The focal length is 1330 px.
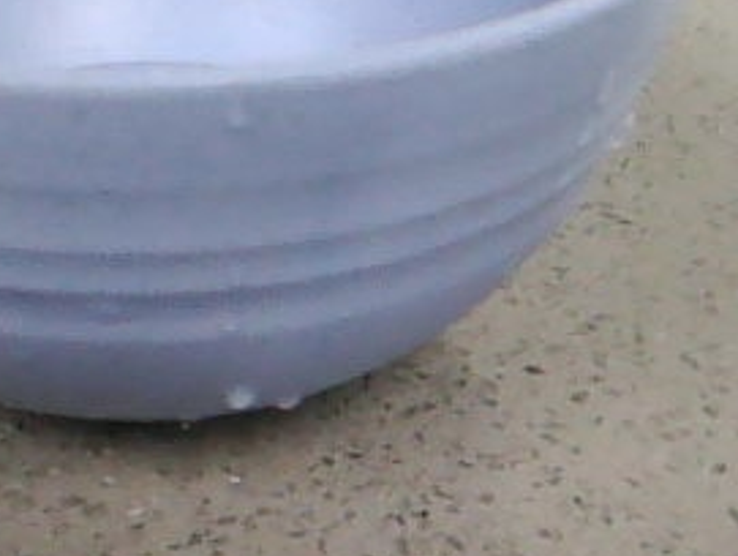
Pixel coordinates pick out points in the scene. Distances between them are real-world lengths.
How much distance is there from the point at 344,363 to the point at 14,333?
0.138ft

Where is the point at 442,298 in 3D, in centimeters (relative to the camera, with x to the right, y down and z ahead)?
(0.9, 0.2, 16.1)

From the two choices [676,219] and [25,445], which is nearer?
[25,445]

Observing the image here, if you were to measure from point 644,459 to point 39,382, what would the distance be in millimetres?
90

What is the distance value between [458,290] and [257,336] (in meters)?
0.027

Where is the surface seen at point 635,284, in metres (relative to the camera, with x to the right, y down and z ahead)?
(0.046, 0.001, 0.237)

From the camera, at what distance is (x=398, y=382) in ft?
0.681

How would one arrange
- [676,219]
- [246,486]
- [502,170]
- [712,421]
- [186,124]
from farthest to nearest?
[676,219]
[712,421]
[246,486]
[502,170]
[186,124]

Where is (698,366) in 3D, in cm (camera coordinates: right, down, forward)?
(5.2, 1.4, 21.8)

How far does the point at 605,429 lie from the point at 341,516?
0.045 metres

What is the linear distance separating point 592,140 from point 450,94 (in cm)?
3.3

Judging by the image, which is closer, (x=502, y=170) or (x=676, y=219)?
(x=502, y=170)

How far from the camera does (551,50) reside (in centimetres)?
13.6

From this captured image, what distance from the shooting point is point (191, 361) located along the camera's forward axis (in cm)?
15.1

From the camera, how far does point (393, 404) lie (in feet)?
0.666

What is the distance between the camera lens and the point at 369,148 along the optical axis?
0.430 feet

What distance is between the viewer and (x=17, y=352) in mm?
149

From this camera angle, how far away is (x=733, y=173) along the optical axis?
0.893 feet

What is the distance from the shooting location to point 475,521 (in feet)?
0.604

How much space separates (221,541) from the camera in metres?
0.176

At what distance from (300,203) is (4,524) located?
7.2cm

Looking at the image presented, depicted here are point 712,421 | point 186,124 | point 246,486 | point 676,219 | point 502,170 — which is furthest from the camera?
point 676,219
